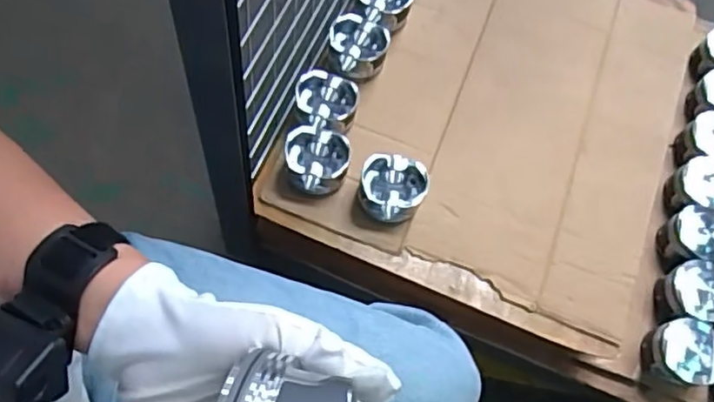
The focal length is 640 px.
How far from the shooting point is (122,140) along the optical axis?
1372mm

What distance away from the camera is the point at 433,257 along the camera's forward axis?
840mm

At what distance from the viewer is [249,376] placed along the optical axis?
10.56 inches

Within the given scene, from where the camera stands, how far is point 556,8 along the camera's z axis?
105.6cm

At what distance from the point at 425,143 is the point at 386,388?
0.665 metres

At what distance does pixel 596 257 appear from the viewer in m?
0.859

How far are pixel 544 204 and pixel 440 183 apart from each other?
0.147 m

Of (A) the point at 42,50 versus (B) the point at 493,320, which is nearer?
(B) the point at 493,320

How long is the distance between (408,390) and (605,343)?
391mm

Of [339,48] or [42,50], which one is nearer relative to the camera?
[339,48]

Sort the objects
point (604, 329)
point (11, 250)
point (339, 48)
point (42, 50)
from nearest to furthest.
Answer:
point (11, 250), point (604, 329), point (339, 48), point (42, 50)

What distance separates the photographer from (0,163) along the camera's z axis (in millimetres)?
352

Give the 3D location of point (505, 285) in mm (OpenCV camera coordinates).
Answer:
(190, 110, 834)

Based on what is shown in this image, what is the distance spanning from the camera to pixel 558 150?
941 mm

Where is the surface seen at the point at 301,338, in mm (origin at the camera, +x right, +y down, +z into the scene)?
(-27, 64, 294)

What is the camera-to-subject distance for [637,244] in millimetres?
867

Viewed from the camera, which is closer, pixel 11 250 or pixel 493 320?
pixel 11 250

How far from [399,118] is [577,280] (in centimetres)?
33.0

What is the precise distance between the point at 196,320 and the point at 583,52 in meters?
0.891

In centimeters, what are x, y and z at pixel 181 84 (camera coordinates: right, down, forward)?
(-36.3, -23.8, 128.9)

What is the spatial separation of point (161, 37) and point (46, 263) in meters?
1.018

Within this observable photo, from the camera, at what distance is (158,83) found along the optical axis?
50.96 inches

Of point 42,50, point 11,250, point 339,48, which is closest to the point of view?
point 11,250
